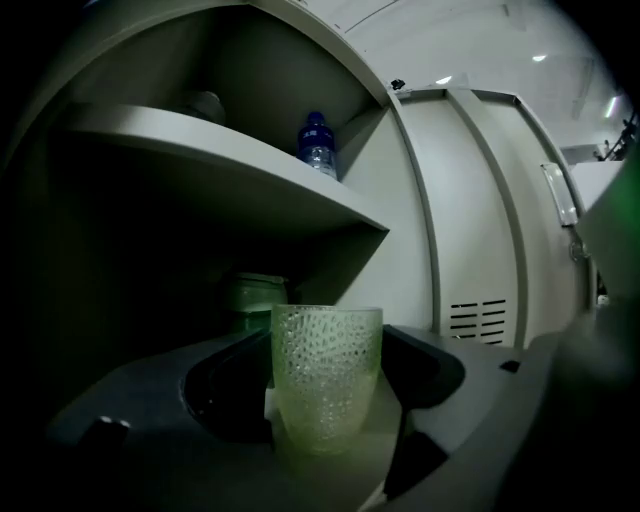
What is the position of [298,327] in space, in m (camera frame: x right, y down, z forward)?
(-0.011, 0.034, 0.067)

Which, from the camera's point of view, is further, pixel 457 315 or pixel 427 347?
pixel 457 315

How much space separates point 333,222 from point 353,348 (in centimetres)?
14.0

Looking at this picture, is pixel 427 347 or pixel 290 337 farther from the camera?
pixel 290 337

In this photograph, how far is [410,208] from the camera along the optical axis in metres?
0.163

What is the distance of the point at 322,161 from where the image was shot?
204 mm

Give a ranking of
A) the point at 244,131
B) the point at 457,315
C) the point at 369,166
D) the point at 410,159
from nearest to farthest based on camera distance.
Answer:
the point at 457,315 < the point at 410,159 < the point at 369,166 < the point at 244,131

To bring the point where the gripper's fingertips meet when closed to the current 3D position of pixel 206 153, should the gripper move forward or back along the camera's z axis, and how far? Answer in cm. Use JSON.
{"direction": "back", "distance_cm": 5.7}

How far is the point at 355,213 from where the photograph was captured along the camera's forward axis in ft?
0.440

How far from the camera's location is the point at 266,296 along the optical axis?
0.154 m

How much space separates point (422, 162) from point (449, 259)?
0.122 meters

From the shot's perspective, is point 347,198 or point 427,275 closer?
point 347,198

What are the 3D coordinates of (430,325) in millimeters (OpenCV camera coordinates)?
(116, 74, 133)

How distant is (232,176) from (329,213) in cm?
9.0

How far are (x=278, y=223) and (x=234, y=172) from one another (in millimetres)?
99

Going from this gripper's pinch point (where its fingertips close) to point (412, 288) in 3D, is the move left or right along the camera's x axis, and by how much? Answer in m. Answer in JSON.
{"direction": "right", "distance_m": 0.095}

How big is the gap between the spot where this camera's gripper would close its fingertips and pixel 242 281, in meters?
0.102

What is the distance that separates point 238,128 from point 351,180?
25.2cm

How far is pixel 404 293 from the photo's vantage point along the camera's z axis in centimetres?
16.1

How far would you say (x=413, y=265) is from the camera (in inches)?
6.20

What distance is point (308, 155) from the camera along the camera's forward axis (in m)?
0.202

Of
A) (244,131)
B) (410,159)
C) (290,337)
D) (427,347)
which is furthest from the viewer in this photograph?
(244,131)

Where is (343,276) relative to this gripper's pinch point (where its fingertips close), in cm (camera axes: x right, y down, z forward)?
(2.5, -2.2, 11.7)

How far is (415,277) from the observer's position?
0.504 feet

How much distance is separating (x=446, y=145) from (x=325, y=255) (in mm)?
242

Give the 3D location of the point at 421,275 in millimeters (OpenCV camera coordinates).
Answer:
(110, 21, 149)

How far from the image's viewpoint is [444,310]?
0.406ft
